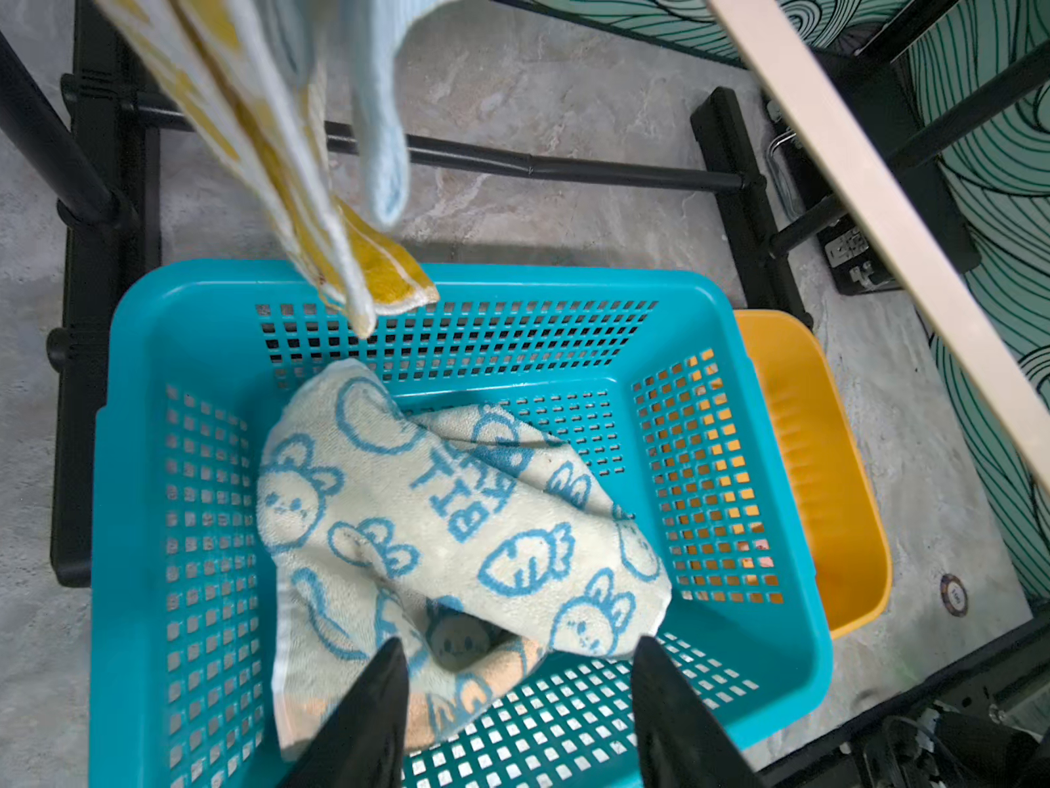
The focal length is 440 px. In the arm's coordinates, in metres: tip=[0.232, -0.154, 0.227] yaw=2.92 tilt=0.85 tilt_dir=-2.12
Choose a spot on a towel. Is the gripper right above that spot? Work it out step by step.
Towel: pixel (446, 534)
Spot straight below the gripper: (415, 595)
Offset right in the picture ≈ 0.013 m
Offset up in the picture ≈ 0.030 m
Picture right, in the arm's axes = (cos(yaw), sin(yaw)) = (cos(2.92), sin(2.92)) = (-0.976, 0.220)
Picture up, in the arm's axes = (-sin(yaw), cos(yaw)) = (-0.220, -0.976)
Move = offset right × picture right + offset up × picture up = 0.013 × (-0.976, 0.220) + 0.030 × (-0.220, -0.976) = (-0.019, -0.026) m
Target = tip + move = (0.232, -0.154) + (-0.019, -0.026) = (0.213, -0.180) m
Distance to move = √((-0.019)² + (-0.026)²) = 0.032 m
Lined up (within 0.02 m)? 0.032 ≥ 0.02, so no
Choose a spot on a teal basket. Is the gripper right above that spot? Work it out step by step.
Teal basket: pixel (608, 354)
Spot straight below the gripper: (415, 595)
Offset right in the picture ≈ 0.144 m
Offset up in the picture ≈ 0.165 m
Picture right, in the arm's axes = (cos(yaw), sin(yaw)) = (cos(2.92), sin(2.92)) = (-0.976, 0.220)
Picture up, in the arm's axes = (-sin(yaw), cos(yaw)) = (-0.220, -0.976)
Move = offset right × picture right + offset up × picture up = 0.144 × (-0.976, 0.220) + 0.165 × (-0.220, -0.976) = (-0.177, -0.129) m
Target = tip + move = (0.232, -0.154) + (-0.177, -0.129) = (0.055, -0.283) m
Distance to move = √((-0.177)² + (-0.129)²) = 0.219 m
Lined up (within 0.02 m)? 0.219 ≥ 0.02, so no
